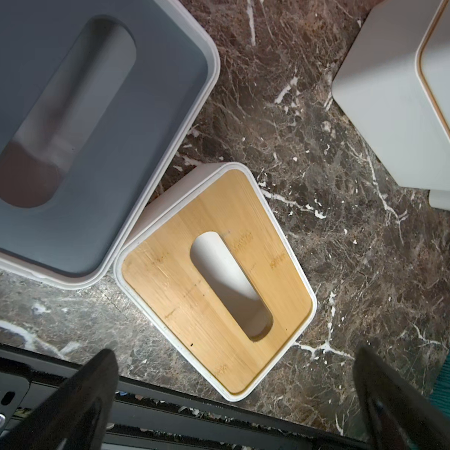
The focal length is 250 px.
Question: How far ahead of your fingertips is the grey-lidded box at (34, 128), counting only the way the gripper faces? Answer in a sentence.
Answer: Moving straight along its axis, the tool tip reaches the level of the grey-lidded box at (34, 128) after 87mm.

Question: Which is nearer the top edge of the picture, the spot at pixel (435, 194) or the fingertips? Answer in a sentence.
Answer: The spot at pixel (435, 194) is closer to the top edge than the fingertips.

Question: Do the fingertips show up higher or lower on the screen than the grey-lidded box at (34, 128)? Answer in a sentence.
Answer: In the frame, the fingertips appear lower than the grey-lidded box at (34, 128).

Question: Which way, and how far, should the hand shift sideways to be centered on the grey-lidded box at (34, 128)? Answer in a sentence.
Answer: The left/right gap between the gripper fingers and the grey-lidded box at (34, 128) measures 112mm left.

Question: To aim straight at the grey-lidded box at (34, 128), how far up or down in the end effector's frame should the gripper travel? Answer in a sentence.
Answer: The up/down offset of the grey-lidded box at (34, 128) from the tool axis, in the gripper's frame, is 66mm up.

